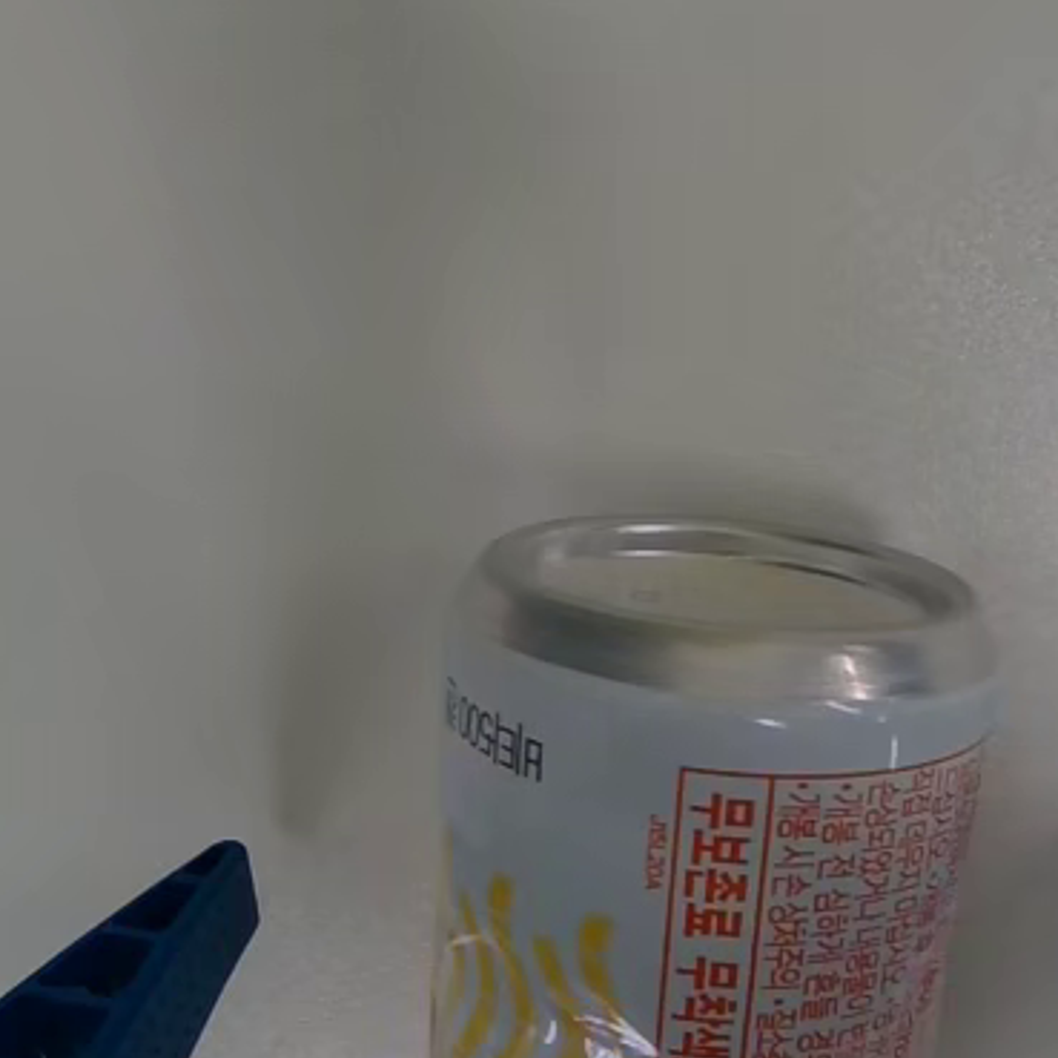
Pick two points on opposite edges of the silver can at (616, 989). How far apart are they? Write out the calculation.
Actual span ≈ 4.6 cm
Opposite edges: (435, 983), (936, 1001)
Span in pixels = √((936 − 435)² + (1001 − 983)²) = 501 px
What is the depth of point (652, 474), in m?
0.133
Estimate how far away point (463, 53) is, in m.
0.126
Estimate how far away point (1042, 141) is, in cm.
12.1
